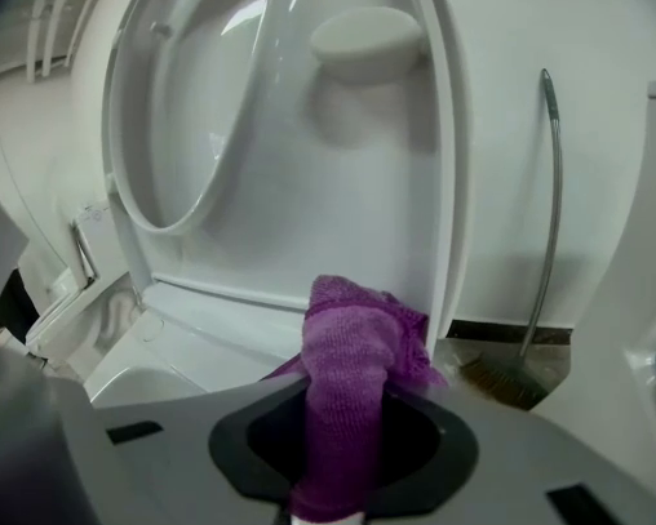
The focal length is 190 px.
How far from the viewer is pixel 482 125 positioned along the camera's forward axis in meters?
0.280

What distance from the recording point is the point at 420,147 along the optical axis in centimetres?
7.4

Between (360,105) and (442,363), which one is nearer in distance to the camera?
(360,105)

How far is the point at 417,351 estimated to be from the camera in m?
0.089

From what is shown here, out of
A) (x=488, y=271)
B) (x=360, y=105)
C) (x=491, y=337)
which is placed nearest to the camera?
(x=360, y=105)

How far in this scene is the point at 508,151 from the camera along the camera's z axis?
0.278m

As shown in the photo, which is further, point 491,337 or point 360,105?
point 491,337

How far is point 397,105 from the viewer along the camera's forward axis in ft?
0.226

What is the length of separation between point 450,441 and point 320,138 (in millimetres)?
132

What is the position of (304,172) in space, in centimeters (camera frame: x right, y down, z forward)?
(-1.3, -4.9, 10.1)

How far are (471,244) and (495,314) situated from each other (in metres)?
0.258

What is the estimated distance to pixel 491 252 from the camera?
0.391 meters

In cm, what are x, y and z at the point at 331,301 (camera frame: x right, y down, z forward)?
(0.2, 1.9, 9.6)

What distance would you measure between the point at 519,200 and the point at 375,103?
0.472m

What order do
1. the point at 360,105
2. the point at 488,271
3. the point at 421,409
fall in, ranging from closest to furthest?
the point at 421,409
the point at 360,105
the point at 488,271

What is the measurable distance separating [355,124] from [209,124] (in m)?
0.174

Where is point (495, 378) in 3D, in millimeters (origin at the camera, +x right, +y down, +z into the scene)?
(437, 302, 354)

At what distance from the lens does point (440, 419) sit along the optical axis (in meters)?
0.047

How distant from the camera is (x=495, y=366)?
0.362 metres

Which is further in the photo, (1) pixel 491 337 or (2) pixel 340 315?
(1) pixel 491 337

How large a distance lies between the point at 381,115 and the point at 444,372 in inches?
25.55

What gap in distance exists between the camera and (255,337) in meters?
0.145

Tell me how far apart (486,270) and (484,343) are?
0.942ft
